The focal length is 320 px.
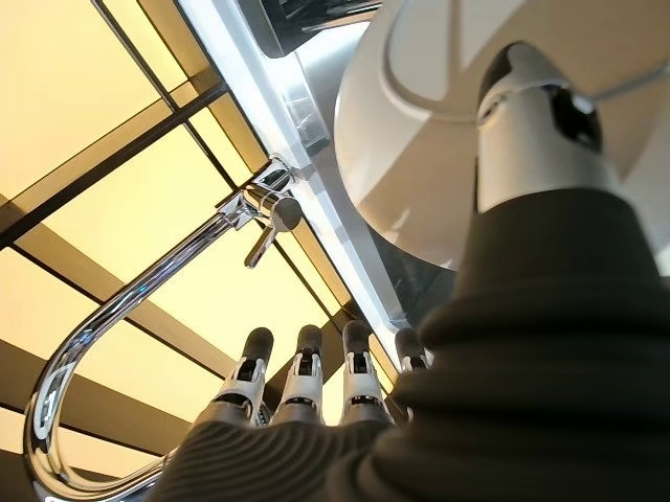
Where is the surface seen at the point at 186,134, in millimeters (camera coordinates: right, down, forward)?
(-177, -152, 403)

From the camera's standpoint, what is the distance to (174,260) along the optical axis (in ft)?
1.108

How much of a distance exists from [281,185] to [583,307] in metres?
0.334

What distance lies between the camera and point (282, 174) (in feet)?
1.155

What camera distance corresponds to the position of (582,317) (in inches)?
1.66

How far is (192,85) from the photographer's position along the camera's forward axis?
378 millimetres

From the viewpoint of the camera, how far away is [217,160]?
43.4cm

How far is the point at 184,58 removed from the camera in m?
0.359

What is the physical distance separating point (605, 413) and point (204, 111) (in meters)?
0.455

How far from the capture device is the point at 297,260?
61.8 centimetres

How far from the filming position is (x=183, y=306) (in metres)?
0.531

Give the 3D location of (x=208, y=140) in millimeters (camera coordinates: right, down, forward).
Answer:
(-154, -149, 417)

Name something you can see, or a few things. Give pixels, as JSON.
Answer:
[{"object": "plate", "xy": [419, 157]}]

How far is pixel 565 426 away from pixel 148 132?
0.428 meters

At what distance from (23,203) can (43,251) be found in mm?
56
